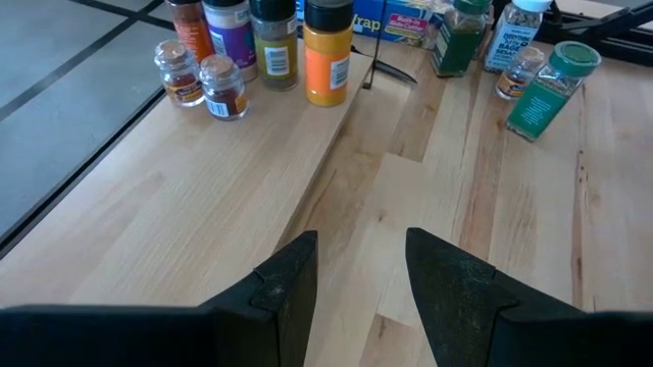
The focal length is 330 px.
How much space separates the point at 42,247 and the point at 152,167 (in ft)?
0.34

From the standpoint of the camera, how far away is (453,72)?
0.47 m

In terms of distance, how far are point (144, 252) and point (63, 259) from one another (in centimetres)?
6.2

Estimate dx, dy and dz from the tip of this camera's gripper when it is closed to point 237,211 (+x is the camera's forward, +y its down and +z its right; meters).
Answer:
(0.182, 0.003, -0.090)

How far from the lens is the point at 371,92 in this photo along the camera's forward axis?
453 mm

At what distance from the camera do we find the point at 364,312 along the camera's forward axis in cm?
29.0

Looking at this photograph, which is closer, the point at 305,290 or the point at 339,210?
the point at 305,290

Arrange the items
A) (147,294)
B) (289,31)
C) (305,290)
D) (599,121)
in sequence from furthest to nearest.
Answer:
(599,121), (289,31), (147,294), (305,290)

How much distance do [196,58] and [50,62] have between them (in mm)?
1931

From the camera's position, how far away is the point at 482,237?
335mm

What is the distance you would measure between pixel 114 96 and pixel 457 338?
1.90 meters

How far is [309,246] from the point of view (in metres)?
0.09

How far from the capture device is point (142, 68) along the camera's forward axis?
5.587 feet

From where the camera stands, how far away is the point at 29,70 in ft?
5.46

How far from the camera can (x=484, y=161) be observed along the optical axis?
39.1 cm

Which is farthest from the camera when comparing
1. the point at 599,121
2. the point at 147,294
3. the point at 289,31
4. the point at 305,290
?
the point at 599,121

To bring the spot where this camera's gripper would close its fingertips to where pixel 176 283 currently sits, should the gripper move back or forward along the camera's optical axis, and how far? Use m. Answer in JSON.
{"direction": "forward", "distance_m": 0.144}

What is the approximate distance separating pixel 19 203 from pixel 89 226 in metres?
1.36

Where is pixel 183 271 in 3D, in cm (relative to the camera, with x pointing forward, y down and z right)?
(25.9, 6.7, -11.5)

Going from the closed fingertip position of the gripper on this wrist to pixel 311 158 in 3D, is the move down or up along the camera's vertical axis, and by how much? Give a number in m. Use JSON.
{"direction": "up", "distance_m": 0.047}

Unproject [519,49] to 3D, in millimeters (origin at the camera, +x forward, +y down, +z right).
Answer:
(448, -188, 262)

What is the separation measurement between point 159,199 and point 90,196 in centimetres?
6.2

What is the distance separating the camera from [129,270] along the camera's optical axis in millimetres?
258

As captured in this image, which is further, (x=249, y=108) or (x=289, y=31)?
(x=249, y=108)

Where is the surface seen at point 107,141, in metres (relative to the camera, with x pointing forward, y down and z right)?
(0.356, -0.049, -0.240)

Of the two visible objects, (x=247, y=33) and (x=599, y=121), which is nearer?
(x=247, y=33)

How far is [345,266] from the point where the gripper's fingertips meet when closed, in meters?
0.21
